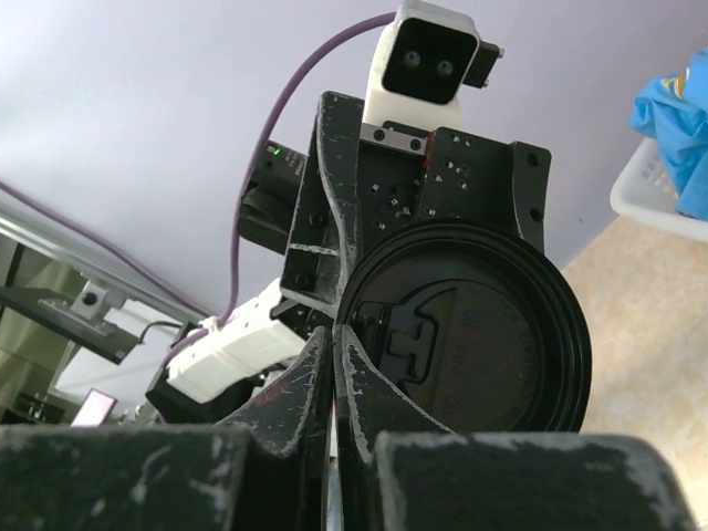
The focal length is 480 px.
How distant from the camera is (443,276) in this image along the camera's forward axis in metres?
0.165

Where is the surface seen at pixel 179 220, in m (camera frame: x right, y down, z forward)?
(-0.280, -0.072, 0.764)

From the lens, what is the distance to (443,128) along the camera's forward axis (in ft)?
0.817

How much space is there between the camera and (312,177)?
23.4 cm

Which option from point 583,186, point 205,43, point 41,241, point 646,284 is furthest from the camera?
point 41,241

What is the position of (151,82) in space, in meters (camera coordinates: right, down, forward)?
(-0.279, -0.251, 0.651)

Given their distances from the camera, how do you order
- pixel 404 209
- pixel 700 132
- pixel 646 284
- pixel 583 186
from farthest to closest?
pixel 583 186, pixel 646 284, pixel 700 132, pixel 404 209

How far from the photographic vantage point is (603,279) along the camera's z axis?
625mm

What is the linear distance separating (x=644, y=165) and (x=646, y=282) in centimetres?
13.9

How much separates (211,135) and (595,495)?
720 mm

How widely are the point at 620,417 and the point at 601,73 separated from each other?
42.7cm

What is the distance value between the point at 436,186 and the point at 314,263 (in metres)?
0.075

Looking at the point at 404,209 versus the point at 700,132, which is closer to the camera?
the point at 404,209

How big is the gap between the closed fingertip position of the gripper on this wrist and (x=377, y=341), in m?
0.017

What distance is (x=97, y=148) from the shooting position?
0.707 m

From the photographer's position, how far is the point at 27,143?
0.710 metres

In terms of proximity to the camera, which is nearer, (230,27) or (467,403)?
(467,403)

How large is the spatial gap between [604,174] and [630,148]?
0.046 metres

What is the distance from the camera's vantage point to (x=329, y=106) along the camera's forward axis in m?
0.227

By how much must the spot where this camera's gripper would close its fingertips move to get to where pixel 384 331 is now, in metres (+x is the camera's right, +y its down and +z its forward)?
(0.016, 0.000, 0.011)

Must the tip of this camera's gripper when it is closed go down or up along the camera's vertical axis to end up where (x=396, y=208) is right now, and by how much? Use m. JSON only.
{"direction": "up", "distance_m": 0.050}

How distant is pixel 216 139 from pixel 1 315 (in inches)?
184.96

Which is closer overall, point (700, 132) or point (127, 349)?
point (700, 132)

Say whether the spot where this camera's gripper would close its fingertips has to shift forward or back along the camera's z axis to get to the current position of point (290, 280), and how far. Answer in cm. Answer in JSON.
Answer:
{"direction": "forward", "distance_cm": 7.6}

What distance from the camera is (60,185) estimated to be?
0.744 m

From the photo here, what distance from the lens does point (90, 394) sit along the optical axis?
3.438 metres

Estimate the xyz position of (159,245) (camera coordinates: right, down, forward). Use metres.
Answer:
(-0.323, -0.034, 0.790)
